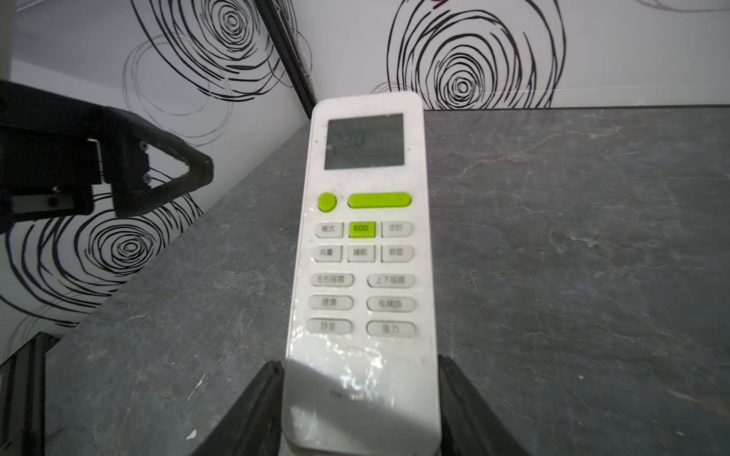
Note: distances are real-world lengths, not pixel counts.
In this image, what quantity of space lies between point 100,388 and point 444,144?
577 millimetres

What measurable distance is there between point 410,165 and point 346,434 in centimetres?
9.5

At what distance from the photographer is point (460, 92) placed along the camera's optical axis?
492mm

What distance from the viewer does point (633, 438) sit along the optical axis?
0.156 metres

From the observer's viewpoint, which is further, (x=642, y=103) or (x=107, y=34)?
(x=107, y=34)

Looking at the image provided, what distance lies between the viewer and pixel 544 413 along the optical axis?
17.6 centimetres

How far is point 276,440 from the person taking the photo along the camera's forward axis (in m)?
0.084

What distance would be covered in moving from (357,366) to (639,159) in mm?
380

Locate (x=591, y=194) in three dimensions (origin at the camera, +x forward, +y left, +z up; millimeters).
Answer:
(270, -248, 32)

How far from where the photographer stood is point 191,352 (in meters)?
0.317

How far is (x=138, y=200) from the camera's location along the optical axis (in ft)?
0.550

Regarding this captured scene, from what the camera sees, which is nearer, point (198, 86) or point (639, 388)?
point (639, 388)

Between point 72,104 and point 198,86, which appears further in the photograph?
point 198,86

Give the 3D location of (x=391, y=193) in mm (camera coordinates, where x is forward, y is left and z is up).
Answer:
(106, -14, 13)

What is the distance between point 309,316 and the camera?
0.095 m

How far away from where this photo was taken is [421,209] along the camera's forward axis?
10.2 centimetres

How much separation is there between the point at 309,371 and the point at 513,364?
0.607 feet

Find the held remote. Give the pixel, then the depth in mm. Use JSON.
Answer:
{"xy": [363, 236], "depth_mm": 102}
